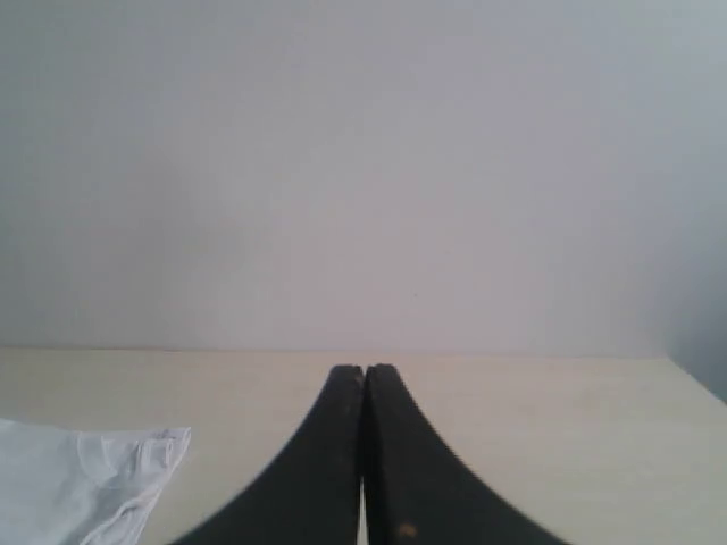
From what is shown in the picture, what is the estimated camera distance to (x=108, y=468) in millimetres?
478

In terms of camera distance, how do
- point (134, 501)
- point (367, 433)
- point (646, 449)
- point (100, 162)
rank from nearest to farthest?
point (367, 433)
point (134, 501)
point (646, 449)
point (100, 162)

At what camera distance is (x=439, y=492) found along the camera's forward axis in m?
0.072

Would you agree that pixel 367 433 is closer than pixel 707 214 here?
Yes

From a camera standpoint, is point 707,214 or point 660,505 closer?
point 660,505

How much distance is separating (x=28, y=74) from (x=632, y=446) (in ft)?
2.376

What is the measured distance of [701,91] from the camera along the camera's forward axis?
1.920 feet

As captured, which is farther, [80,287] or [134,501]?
[80,287]

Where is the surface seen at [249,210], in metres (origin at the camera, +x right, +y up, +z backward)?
(-0.129, 0.046, -0.644)

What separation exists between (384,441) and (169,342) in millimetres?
664

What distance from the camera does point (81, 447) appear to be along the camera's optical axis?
500 mm

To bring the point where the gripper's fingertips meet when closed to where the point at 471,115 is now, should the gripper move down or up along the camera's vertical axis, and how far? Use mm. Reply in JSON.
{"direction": "up", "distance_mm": 179}

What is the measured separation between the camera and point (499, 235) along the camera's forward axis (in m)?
0.649

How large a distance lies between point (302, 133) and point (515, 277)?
30.0cm

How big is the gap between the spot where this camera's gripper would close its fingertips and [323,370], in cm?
55.6

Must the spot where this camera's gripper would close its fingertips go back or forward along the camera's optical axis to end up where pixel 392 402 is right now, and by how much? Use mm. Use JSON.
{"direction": "back", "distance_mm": 23}

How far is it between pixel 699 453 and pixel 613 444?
7.9cm

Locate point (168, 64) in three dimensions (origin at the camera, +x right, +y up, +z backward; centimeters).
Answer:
(-20.4, 19.7, -59.5)

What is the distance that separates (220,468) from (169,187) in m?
0.314

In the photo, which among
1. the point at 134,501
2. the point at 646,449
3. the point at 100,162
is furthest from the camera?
the point at 100,162

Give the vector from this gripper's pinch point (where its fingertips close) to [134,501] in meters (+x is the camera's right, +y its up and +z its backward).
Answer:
(-0.180, -0.163, -0.324)

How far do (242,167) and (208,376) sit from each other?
240 millimetres

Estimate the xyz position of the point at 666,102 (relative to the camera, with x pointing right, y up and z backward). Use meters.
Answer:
(0.317, 0.154, -0.589)

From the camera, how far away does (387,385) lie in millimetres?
105

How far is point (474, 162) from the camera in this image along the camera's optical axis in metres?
0.619

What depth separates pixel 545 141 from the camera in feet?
1.994

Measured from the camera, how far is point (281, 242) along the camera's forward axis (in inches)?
25.84
